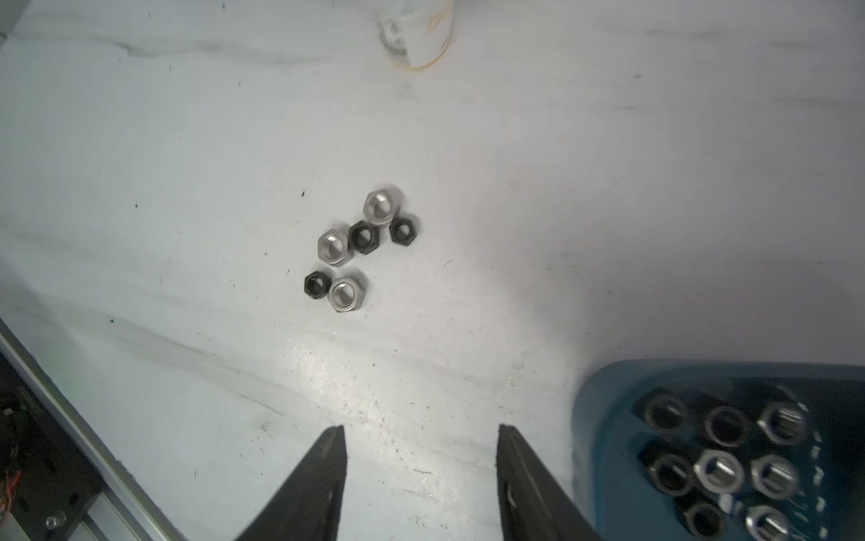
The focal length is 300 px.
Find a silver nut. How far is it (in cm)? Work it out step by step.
Position in the image: (347, 291)
Endpoints: (328, 299), (363, 289)
Size in pixels = √((363 - 328)² + (299 - 289)²) = 36 px
Real size ≈ 2.7 cm
Distance from the camera = focal length × real size / size in pixels = 300 × 2.7 / 36 = 22.5 cm
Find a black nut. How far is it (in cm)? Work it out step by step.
Position in the image: (361, 231)
Endpoints: (349, 229), (378, 245)
Size in pixels = √((378 - 349)² + (245 - 229)²) = 33 px
Real size ≈ 2.5 cm
Distance from the camera = focal length × real size / size in pixels = 300 × 2.5 / 33 = 22.7 cm
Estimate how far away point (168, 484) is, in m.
0.238
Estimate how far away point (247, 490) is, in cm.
22.9
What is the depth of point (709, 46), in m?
0.205
